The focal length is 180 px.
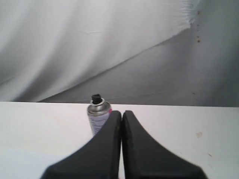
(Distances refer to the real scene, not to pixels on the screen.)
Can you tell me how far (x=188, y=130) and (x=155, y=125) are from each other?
0.308ft

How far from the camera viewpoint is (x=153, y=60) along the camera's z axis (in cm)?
89.4

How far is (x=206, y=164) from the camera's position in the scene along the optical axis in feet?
1.38

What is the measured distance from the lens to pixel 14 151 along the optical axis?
0.52 meters

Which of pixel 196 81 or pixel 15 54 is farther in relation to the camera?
pixel 15 54

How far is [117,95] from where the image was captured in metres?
1.02

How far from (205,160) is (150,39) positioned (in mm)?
571

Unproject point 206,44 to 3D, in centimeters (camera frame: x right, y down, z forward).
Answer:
(39.4, -16.9, 83.5)

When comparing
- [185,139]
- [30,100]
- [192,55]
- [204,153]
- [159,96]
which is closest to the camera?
[204,153]

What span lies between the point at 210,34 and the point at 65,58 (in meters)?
0.71

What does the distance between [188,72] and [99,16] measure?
49.8 cm

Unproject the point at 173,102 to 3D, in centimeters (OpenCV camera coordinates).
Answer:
(28.4, 10.4, 96.3)

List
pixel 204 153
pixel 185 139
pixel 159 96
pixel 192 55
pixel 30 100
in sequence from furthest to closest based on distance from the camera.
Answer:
pixel 30 100 > pixel 159 96 > pixel 192 55 > pixel 185 139 > pixel 204 153

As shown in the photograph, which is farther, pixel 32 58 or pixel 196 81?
pixel 32 58

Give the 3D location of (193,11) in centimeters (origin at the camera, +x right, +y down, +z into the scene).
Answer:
(31.1, -29.6, 77.6)

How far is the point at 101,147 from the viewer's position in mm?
74

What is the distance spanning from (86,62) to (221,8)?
25.98 inches

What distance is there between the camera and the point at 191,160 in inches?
17.06

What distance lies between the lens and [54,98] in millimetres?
1118

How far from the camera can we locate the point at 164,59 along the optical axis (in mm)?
883

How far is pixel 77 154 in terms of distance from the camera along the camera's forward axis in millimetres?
68

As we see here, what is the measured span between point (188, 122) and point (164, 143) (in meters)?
0.11

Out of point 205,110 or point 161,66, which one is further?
point 161,66
